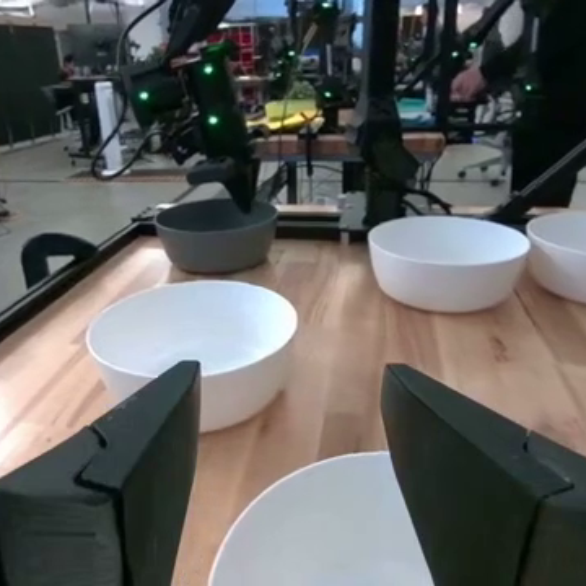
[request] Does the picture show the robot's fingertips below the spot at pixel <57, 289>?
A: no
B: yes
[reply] B
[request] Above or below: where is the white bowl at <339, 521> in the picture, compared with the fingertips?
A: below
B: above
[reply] A
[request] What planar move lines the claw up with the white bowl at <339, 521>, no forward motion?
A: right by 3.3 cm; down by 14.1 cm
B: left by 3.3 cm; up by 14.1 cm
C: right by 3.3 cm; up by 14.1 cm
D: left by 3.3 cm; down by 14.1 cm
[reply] A
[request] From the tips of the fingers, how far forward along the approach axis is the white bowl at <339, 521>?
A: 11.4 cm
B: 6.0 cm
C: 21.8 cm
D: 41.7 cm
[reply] A
